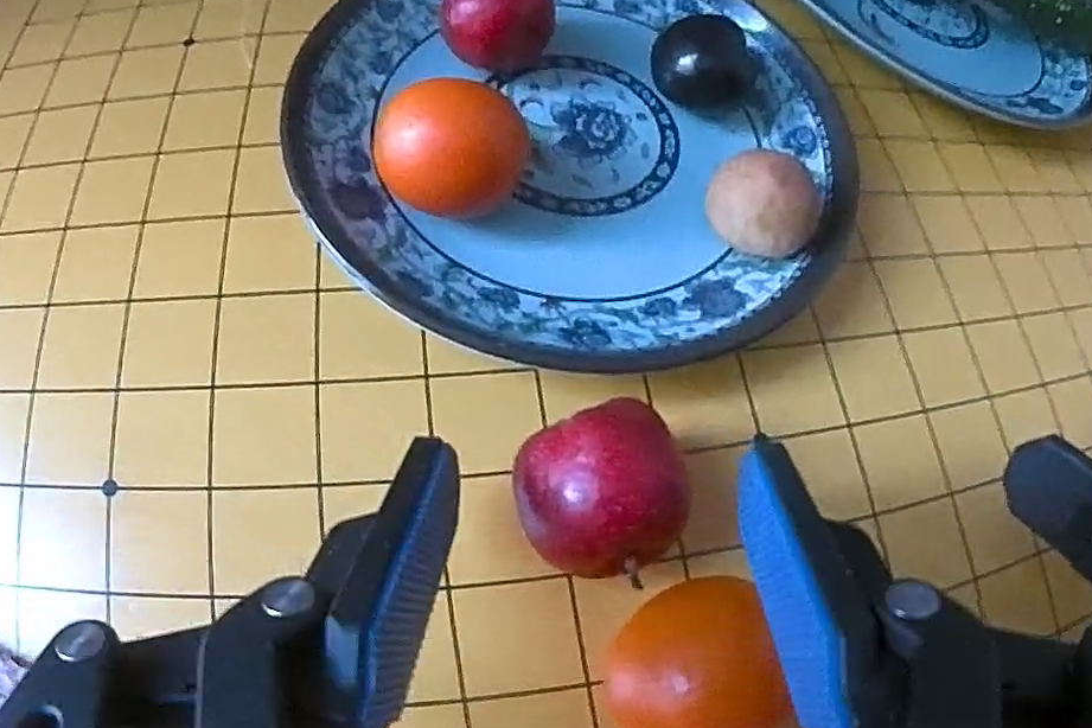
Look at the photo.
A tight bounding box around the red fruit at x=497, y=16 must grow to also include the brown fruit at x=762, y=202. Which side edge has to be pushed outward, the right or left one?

Right

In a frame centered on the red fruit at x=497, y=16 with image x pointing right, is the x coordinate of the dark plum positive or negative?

Positive

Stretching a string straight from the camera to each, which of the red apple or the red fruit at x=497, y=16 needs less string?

The red apple

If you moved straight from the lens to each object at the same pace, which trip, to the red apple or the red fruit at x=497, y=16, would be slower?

The red fruit

